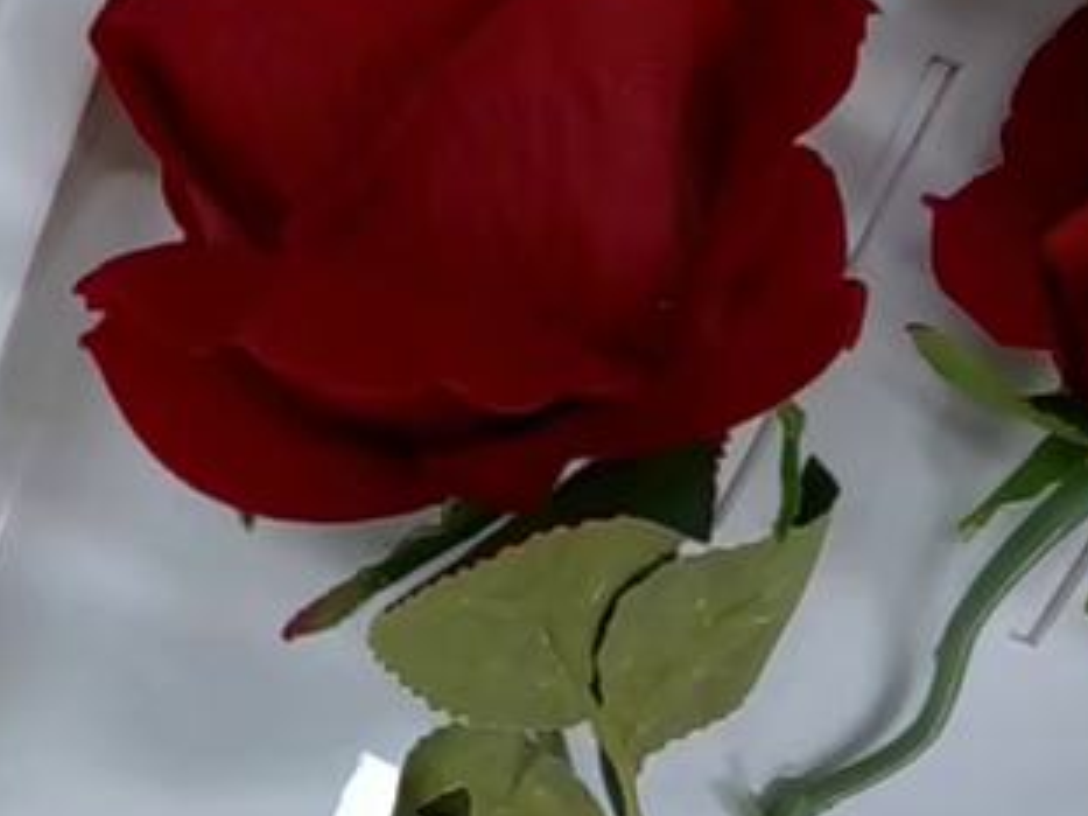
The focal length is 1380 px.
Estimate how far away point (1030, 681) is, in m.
0.226
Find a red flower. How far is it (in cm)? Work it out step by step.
Location: (498, 148)
Edges: (182, 225), (856, 63)
Apparent span = sqrt((856 - 182)^2 + (225 - 63)^2) = 693 px
Real span ≈ 6.3 cm
Distance from the camera = focal length * real span / apparent span = 1380 * 6.3 / 693 = 12.5 cm
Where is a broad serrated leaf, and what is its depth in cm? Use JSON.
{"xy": [530, 632], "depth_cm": 14.9}
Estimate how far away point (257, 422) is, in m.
0.140
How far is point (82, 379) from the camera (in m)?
0.196
